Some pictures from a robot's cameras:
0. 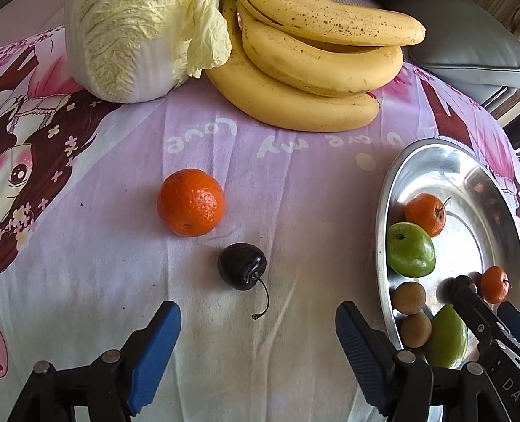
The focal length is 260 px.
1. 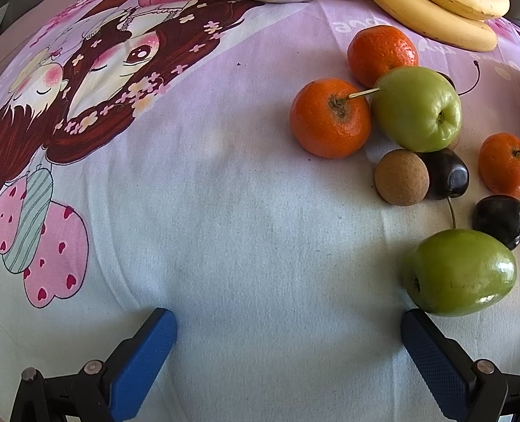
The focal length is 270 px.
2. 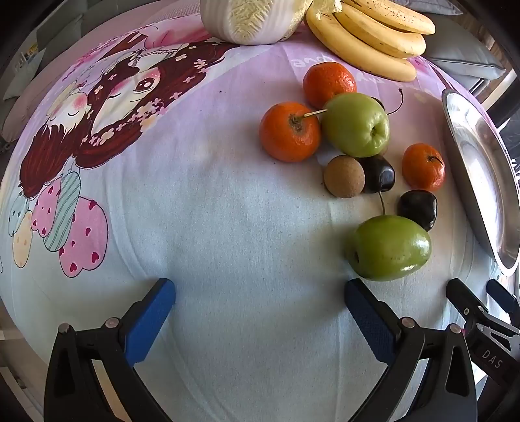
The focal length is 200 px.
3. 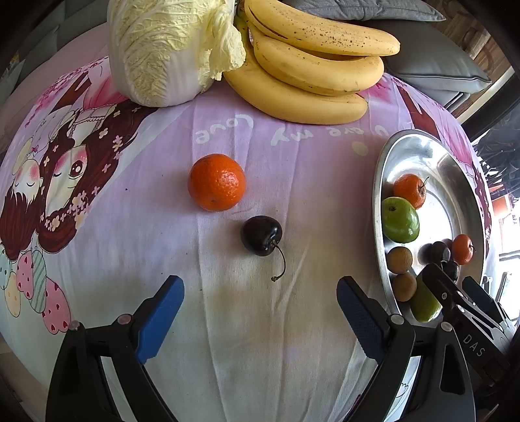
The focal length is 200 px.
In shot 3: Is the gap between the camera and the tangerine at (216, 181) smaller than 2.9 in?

No

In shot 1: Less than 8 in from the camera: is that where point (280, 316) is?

Yes

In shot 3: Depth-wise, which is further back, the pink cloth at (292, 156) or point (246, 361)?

The more distant is the pink cloth at (292, 156).

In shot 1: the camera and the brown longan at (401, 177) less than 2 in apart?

No

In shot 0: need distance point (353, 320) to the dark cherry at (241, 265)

Estimated: 2.7 in.

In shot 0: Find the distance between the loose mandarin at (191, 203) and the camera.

About 5.1 in from the camera.

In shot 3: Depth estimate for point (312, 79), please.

Approximately 5.1 in.

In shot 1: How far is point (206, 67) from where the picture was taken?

Somewhere near 5.6 in.

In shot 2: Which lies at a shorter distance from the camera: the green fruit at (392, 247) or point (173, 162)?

The green fruit at (392, 247) is closer to the camera.

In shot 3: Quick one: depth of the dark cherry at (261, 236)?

The dark cherry at (261, 236) sits about 5.0 in away.

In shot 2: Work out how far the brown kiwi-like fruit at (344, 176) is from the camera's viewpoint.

Around 3.9 in.

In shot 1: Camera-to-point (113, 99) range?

That's 5.8 in.

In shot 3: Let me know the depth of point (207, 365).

Maybe 4.5 in.

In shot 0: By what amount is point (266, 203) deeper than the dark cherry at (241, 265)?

1.3 in behind.

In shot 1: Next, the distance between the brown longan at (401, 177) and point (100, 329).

approx 5.8 in

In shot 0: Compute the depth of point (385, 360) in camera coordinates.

Estimated at 2.6 in.

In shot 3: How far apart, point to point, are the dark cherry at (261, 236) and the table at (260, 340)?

Estimated: 3.0 in.

